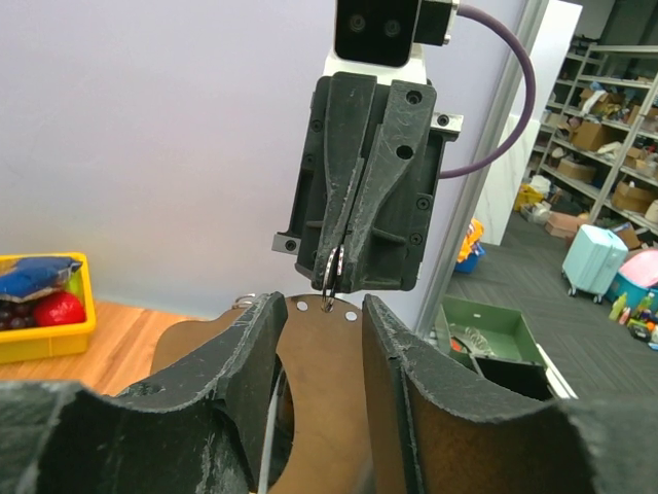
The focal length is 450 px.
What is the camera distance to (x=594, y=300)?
345.5 cm

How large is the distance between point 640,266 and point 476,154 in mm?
3356

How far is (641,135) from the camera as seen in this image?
14.584ft

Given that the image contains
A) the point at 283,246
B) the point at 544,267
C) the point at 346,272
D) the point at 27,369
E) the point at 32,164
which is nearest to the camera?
the point at 346,272

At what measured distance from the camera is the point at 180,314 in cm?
84.4

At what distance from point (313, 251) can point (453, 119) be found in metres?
0.100

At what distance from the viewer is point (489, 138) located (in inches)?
30.75

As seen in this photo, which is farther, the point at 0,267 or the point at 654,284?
the point at 654,284

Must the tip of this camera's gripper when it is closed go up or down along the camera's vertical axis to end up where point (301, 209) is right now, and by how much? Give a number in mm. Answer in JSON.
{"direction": "up", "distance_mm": 39}

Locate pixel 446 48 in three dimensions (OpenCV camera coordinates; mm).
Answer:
(192, -324, 730)

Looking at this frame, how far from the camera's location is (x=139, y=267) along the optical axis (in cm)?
88.3

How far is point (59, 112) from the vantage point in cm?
75.7

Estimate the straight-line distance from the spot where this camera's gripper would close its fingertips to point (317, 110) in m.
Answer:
0.119

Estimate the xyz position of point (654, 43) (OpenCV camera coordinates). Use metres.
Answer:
(3.450, -2.157, 4.746)

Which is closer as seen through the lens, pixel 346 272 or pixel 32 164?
pixel 346 272

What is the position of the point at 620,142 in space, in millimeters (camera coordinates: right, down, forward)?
(3187, -1144, 4886)

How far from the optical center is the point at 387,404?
0.267ft

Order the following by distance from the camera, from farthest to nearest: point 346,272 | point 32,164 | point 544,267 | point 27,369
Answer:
point 544,267 > point 32,164 > point 27,369 > point 346,272

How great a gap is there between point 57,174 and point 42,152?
4.3 centimetres

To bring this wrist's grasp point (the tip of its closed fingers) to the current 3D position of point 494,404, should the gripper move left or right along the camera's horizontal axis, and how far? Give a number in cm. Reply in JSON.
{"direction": "right", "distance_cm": 2.8}

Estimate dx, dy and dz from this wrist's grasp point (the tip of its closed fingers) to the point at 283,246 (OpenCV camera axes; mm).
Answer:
(-20, -19, 87)

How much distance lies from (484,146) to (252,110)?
411 mm

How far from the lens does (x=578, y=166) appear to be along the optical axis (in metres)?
5.141

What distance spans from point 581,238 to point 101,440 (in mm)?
4049

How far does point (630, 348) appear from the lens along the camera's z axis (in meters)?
2.859

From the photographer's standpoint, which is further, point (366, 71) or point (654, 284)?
point (654, 284)

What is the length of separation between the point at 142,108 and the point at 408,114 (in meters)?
0.681
